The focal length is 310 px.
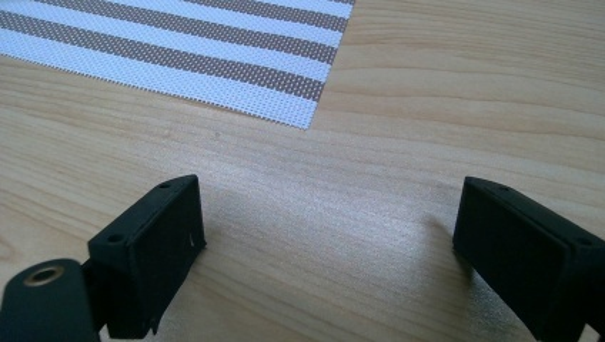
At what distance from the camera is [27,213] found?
106 mm

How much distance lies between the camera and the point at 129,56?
14.2 cm

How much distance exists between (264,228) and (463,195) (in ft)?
0.199

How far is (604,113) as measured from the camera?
128 mm

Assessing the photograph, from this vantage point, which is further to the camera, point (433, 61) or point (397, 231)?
point (433, 61)

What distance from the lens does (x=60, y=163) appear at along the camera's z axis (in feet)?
0.378

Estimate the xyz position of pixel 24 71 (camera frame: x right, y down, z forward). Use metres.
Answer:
(-0.123, -0.044, 0.137)

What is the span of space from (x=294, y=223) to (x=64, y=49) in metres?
0.138

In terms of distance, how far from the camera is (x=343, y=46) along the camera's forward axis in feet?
0.477

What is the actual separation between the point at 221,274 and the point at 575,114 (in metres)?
0.152

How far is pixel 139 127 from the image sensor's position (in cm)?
12.3

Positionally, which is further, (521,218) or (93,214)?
(93,214)

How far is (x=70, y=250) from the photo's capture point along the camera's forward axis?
10.0 cm

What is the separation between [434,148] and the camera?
0.119m

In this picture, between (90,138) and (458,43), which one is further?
(458,43)

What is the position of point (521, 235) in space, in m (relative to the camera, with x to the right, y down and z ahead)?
(0.047, 0.014, 0.065)

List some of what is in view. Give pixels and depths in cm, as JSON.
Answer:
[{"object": "bare wooden counter", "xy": [441, 86], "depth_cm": 13.4}]

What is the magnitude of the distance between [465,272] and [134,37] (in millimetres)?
171
